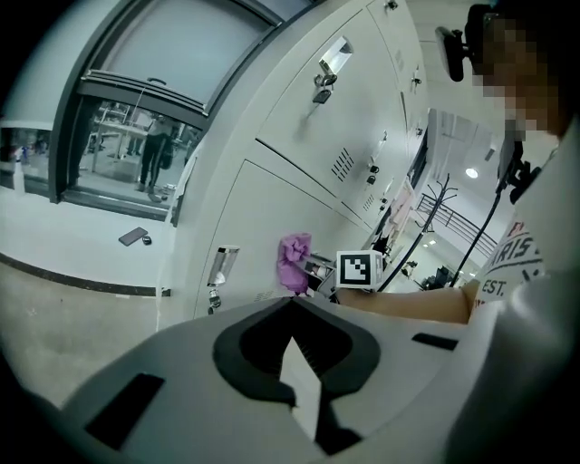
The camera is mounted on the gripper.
Query: Guess how far the cloth seen at (291, 265) is from the lens.
Result: 0.329 m
Query: What's the length of the vector from the cloth seen at (291, 265) to the spot at pixel (352, 230)?
Result: 0.358 m
Query: At what distance from the camera does the spot at pixel (331, 249) appear?
Result: 0.524 m
Query: is the spot at pixel (230, 170) further away than 0.3 m from cam
Result: No
Query: I'd like the distance from the camera to the spot at pixel (246, 299).
Result: 0.364 m
Query: Give me the direct distance from the spot at pixel (323, 207) to the spot at pixel (236, 201).
Result: 0.217 m
